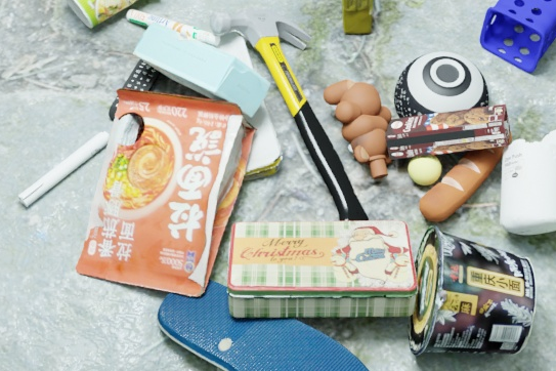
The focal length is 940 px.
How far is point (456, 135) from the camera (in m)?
1.110
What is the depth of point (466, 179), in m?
1.113
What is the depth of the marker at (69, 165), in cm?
113.9
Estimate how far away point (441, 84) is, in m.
1.152
